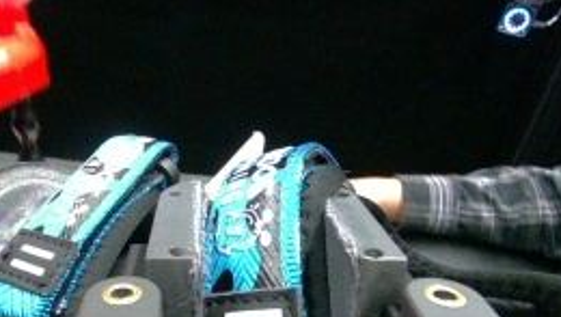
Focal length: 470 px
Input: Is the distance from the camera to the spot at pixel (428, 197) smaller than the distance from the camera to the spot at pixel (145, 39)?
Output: Yes
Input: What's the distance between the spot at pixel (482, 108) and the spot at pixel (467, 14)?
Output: 30 cm
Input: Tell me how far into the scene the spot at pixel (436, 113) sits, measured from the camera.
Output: 151 cm
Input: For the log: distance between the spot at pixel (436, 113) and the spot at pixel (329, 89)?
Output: 34 cm
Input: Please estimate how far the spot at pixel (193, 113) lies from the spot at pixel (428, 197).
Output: 103 cm
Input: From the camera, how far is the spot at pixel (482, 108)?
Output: 151 cm
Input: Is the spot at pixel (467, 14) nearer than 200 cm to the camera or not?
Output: Yes
